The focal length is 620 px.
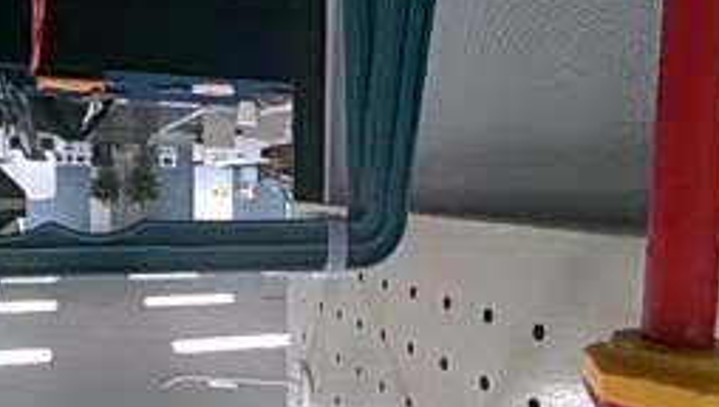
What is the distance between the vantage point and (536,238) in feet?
0.782

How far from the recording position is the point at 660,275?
0.310ft

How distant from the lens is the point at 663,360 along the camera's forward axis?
90 millimetres

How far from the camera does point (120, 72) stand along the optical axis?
56.87 inches

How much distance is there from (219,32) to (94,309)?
3582mm

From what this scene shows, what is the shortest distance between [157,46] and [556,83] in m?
1.397

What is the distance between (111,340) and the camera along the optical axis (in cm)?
419.0

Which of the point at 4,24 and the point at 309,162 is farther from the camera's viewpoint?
the point at 4,24

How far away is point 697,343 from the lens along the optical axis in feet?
0.301

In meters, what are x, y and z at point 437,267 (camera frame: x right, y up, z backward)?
(0.035, -0.030, -0.295)

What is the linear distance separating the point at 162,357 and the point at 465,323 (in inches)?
166.70

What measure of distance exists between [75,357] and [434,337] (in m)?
4.269

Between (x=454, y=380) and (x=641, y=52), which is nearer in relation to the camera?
(x=641, y=52)

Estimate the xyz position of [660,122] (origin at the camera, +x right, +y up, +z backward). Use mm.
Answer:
(43, 11, -95)

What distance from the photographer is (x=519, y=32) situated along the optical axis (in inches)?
11.48

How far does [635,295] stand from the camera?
0.199 meters

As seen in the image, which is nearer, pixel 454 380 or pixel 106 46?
pixel 454 380
